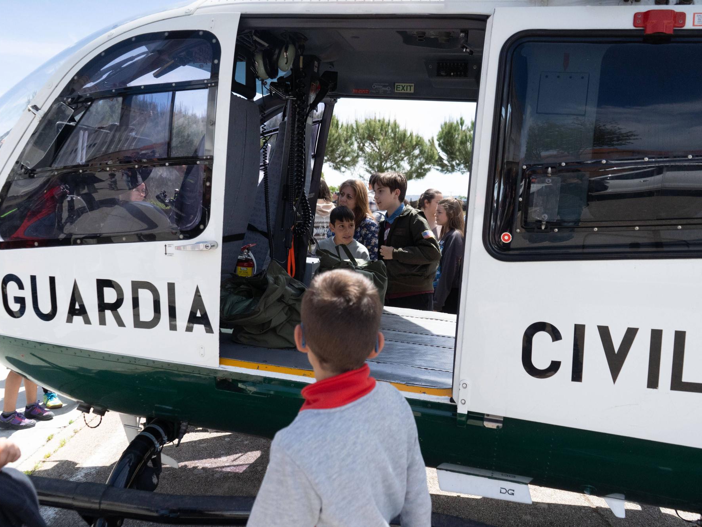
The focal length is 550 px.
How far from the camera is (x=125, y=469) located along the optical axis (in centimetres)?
262

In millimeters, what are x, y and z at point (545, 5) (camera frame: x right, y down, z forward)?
(788, -1044, 2223)

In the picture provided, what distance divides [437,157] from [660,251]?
30991 millimetres

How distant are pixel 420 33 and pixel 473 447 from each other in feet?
7.33

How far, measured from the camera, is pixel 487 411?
2.25 metres

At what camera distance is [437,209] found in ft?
18.3

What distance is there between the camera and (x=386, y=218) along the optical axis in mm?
4536

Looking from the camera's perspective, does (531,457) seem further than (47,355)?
No

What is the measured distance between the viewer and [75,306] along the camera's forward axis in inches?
107

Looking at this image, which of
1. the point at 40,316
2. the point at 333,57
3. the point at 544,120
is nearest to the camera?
the point at 544,120

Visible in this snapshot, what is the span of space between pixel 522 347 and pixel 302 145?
2596mm

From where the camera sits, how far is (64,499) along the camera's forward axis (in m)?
2.47

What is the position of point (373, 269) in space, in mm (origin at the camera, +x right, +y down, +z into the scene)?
(141, 40, 3498)

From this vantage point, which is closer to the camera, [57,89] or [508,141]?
[508,141]

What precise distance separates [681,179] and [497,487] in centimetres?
145

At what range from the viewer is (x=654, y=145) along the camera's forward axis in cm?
214

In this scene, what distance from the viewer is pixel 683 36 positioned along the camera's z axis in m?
2.11

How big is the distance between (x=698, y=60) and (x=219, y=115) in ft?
6.56

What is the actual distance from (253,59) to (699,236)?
2650 millimetres

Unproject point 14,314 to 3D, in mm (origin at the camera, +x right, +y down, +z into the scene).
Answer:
(-1712, 261, 2819)

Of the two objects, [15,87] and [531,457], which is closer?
[531,457]

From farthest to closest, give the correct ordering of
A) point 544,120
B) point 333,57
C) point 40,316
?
point 333,57 → point 40,316 → point 544,120

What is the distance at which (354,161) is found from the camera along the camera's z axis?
31.0 metres
